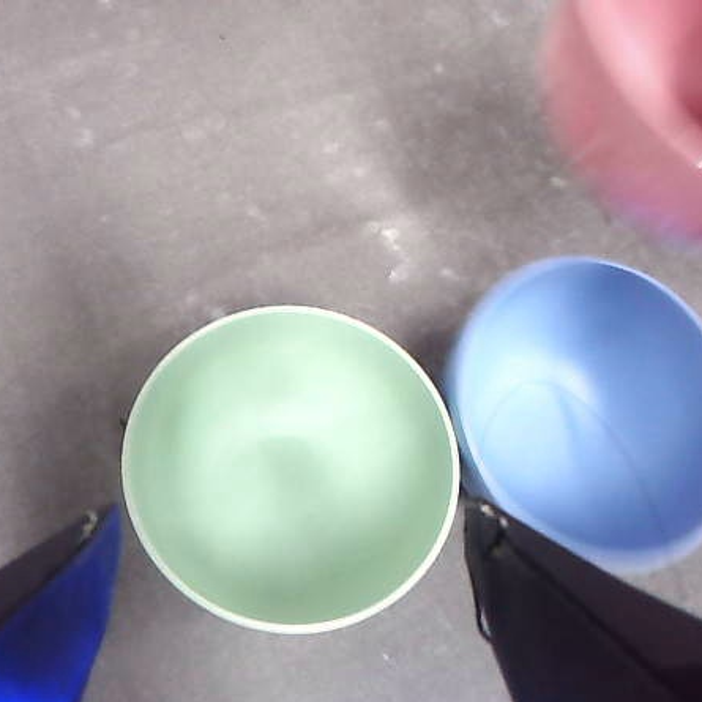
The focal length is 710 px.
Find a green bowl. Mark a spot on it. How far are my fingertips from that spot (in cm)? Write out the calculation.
Where the fingertips would meet: pixel (300, 551), depth ≈ 12.3 cm
Green bowl: pixel (291, 464), depth ≈ 39.1 cm
Forward = object depth − fingertip depth = 39.1 − 12.3 = 26.8 cm
Right of the fingertips ≈ -0.3 cm
Down from the fingertips ≈ 1.7 cm
Total distance = √(forward² + right² + down²) = √(26.8² + (-0.3)² + 1.7²) = 26.9 cm
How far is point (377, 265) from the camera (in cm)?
45.8
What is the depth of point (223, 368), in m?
0.365
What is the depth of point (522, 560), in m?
0.091
